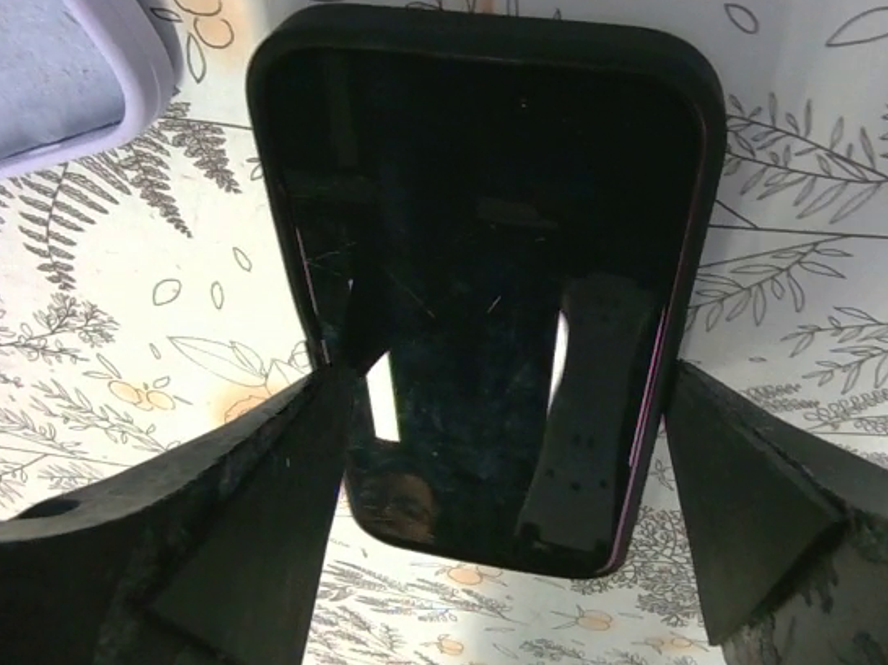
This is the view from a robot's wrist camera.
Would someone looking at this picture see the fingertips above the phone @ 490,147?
no

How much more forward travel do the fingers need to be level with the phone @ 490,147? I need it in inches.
0.3

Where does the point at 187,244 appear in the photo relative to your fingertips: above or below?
above

